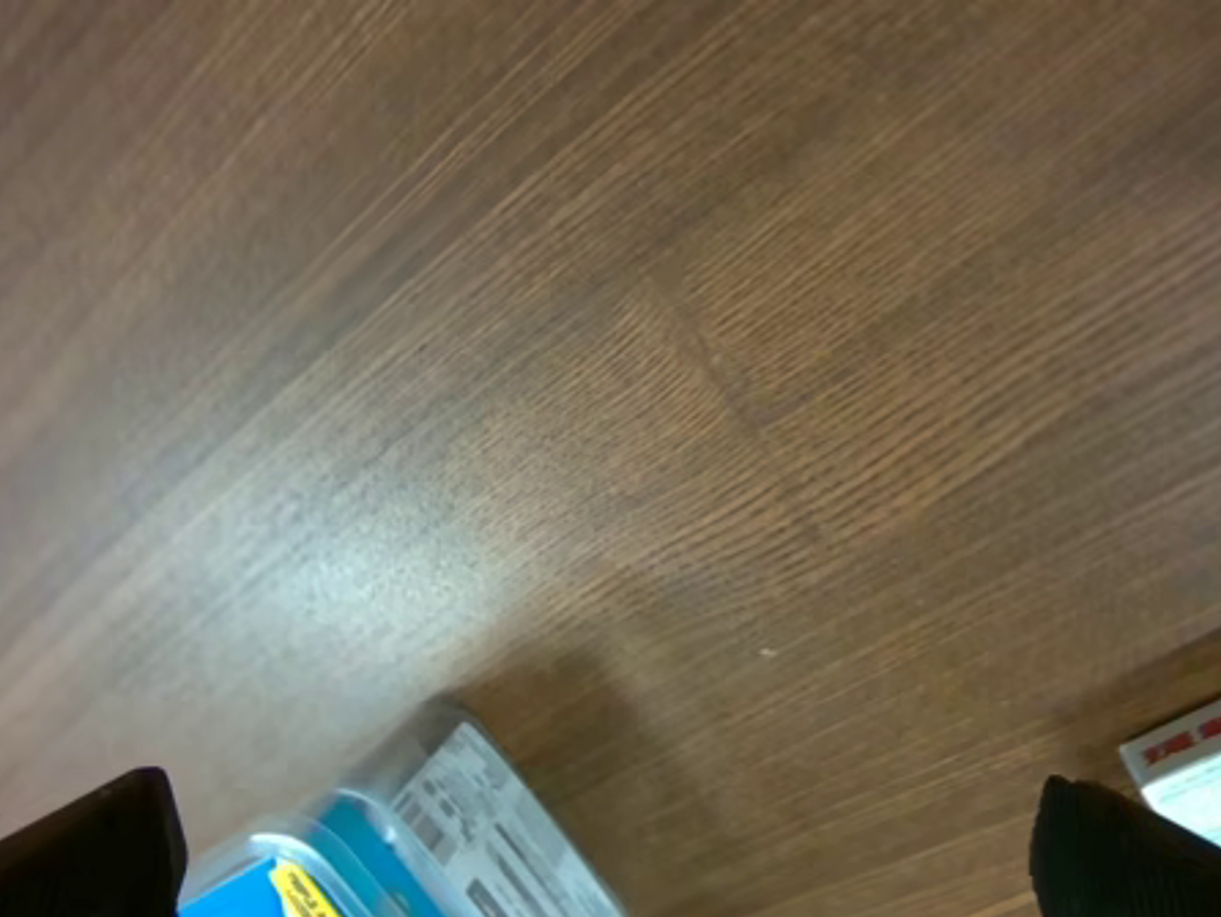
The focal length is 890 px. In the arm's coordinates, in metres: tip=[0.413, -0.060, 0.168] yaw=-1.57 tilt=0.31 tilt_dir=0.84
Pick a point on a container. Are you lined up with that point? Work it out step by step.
Container: at (422, 880)
Spot straight below the gripper: (772, 479)
Gap right in the image: about -0.085 m
Gap up in the image: about -0.104 m
Image right, in the arm's axes = (cos(yaw), sin(yaw)) = (cos(-1.57), sin(-1.57)) = (0.001, -1.000)
Image up, in the arm's axes = (-sin(yaw), cos(yaw)) = (1.000, 0.001)
Move = gap right * image right + gap up * image up = -0.085 * (0.001, -1.000) + (-0.104) * (1.000, 0.001) = (-0.104, 0.085) m
Goal = tip + move = (0.413, -0.060) + (-0.104, 0.085) = (0.309, 0.025) m
Length of the move = sqrt((-0.104)^2 + 0.085^2) = 0.134 m
Lined up (within 0.02 m)? 0.134 >= 0.02, so no
